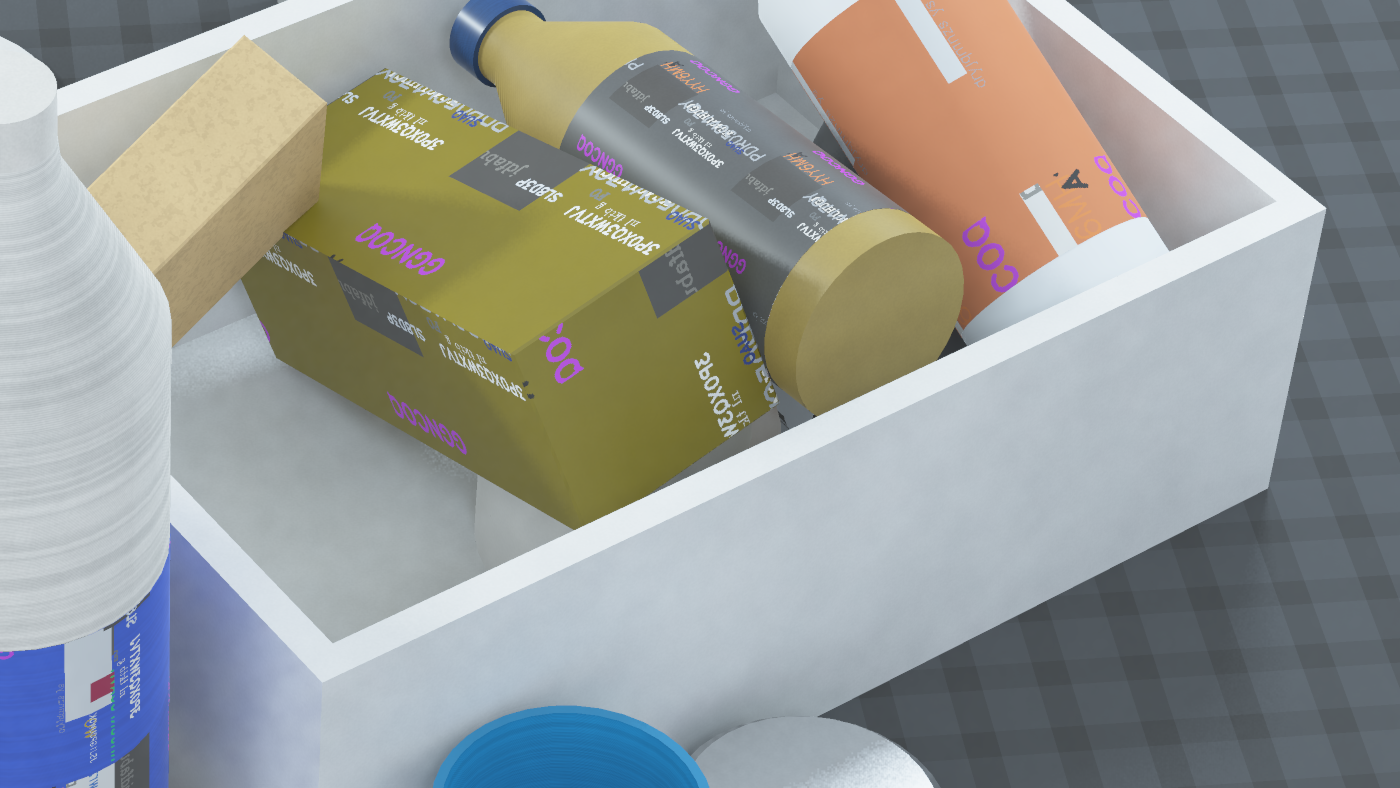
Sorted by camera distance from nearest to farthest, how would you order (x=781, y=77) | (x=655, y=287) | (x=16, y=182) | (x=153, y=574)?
(x=16, y=182), (x=153, y=574), (x=655, y=287), (x=781, y=77)

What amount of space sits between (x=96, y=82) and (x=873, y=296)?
0.853 feet

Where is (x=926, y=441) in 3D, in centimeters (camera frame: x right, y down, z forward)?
(6.8, 1.4, 148.3)

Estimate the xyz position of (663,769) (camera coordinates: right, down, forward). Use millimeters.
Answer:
(-10, 108, 1420)

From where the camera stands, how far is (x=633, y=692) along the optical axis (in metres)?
1.462

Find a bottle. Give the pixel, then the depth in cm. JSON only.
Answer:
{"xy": [744, 170], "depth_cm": 149.9}

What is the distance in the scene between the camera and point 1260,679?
1.562 m

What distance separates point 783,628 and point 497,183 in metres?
0.164

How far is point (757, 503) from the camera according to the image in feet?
4.741

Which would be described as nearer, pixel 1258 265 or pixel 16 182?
pixel 16 182

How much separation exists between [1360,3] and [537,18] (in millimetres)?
379

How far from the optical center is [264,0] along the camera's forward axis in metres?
1.783

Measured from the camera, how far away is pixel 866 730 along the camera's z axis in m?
1.483

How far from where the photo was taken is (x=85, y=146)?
155.2 cm

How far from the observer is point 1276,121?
1.776m

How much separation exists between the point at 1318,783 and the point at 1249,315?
0.489 ft

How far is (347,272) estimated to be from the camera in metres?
1.513

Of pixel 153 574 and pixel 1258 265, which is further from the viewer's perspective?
pixel 1258 265
